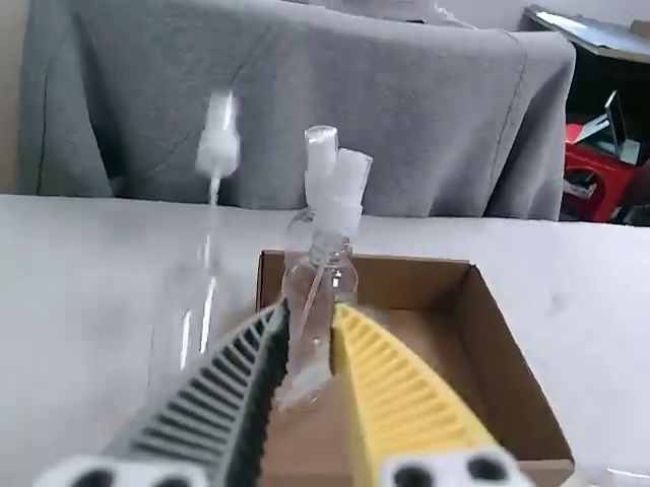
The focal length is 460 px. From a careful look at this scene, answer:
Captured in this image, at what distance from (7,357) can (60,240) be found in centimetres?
12.6

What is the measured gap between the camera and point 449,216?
525mm

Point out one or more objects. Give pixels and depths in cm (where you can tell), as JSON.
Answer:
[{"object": "box bottles", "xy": [320, 289]}, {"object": "upright bottle", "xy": [193, 293], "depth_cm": 36.7}]

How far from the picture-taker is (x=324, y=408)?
29.5 cm

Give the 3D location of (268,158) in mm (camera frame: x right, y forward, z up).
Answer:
(-54, 431, 81)

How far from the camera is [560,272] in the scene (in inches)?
18.36

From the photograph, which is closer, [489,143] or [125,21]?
[125,21]

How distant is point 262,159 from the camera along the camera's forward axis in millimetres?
431

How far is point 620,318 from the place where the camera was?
1.368 ft

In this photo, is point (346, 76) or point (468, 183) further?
point (468, 183)

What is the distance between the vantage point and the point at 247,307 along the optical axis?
1.191 ft

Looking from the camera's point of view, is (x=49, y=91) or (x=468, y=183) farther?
(x=468, y=183)

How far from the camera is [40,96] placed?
0.392 m

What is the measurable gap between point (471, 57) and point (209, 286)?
0.301 metres

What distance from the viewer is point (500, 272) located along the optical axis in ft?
1.479

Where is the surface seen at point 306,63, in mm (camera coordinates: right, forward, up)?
(-17, 374, 148)

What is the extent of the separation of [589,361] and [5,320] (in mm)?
437

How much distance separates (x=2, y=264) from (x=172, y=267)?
12.8 cm
